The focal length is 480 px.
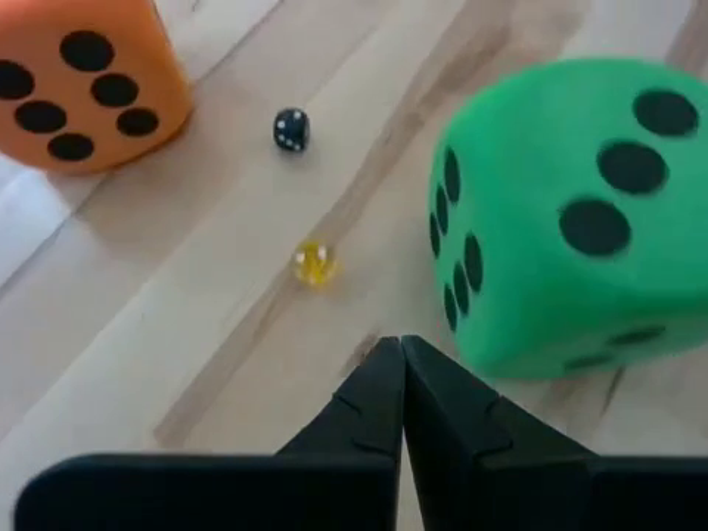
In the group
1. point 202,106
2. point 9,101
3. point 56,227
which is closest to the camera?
point 9,101

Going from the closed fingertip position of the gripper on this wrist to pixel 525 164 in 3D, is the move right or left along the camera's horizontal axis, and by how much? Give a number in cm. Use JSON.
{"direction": "right", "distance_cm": 3.2}

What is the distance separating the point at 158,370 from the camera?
182mm

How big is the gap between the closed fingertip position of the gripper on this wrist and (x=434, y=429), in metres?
0.034

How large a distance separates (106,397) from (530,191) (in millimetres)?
164

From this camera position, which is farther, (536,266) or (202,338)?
(202,338)

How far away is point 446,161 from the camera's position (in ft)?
0.483

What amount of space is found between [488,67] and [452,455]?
21.8 cm

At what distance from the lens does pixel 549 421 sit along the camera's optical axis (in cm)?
17.0

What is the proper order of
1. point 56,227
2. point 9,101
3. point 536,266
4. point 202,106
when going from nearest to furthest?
point 536,266
point 9,101
point 56,227
point 202,106

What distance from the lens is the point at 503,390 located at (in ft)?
0.573

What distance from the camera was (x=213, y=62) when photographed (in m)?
0.245

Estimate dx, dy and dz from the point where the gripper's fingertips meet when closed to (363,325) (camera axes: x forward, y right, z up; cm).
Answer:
(7.7, -0.7, -0.3)

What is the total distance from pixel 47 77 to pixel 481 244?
6.34 inches

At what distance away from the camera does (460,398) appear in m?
0.074

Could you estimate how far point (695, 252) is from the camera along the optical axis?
0.357ft

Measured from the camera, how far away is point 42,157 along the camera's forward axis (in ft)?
0.648

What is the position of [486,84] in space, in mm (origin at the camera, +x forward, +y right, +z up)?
(233, 65, 88)

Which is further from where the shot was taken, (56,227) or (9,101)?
(56,227)

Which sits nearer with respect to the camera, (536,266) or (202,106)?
(536,266)

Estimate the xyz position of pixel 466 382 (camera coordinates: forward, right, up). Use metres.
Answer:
(0.080, 0.019, -0.020)

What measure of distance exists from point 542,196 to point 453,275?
0.152 ft

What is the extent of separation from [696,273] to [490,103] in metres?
0.067

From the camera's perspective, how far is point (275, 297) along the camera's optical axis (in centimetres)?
19.3

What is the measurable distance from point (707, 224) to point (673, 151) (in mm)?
22

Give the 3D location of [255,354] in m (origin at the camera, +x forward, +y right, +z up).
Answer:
(0.184, -0.038, -0.034)

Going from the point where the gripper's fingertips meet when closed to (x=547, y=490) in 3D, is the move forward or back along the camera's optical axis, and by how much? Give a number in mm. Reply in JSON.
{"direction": "back", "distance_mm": 67}
